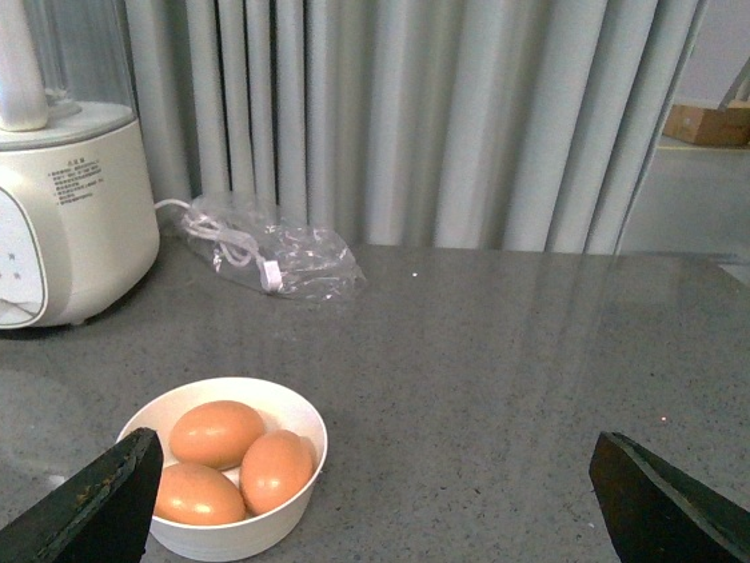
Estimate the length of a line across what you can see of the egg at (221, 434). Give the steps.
True size ≈ 4.9 cm
Endpoints: (175, 424), (253, 441)
Size in pixels = √((253 − 175)² + (441 − 424)²) = 80 px
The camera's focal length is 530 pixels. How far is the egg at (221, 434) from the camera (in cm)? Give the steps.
Depth = focal length × true size ÷ size in pixels = 530 × 4.9 ÷ 80 = 32.5 cm
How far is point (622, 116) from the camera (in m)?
0.60
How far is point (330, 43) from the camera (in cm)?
56.7
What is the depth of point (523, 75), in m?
0.61
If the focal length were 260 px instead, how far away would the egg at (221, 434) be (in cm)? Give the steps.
Depth = focal length × true size ÷ size in pixels = 260 × 4.9 ÷ 80 = 15.9 cm
